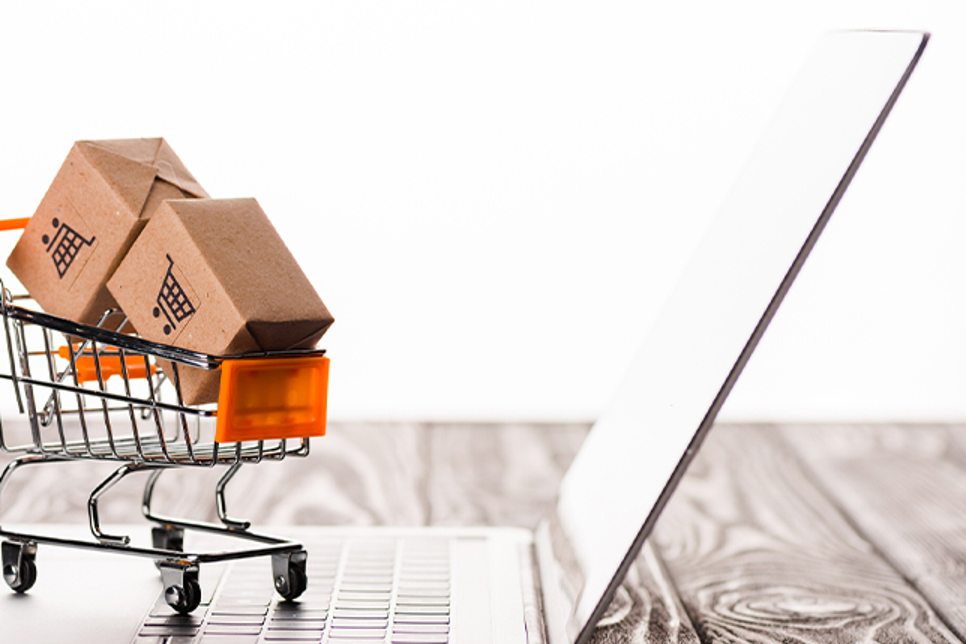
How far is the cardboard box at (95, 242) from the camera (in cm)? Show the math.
Edges: (164, 139), (31, 297)
Real size ~ 6.9 cm
Apparent size = sqrt((164 - 31)**2 + (297 - 139)**2) = 207 px
Focal length ~ 2240 px
Depth = focal length * real size / apparent size = 2240 * 6.9 / 207 = 74.7 cm
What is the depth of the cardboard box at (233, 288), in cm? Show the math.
Edges: (164, 200), (264, 352)
Real size ~ 5.9 cm
Apparent size = sqrt((264 - 164)**2 + (352 - 200)**2) = 182 px
Depth = focal length * real size / apparent size = 2240 * 5.9 / 182 = 72.6 cm
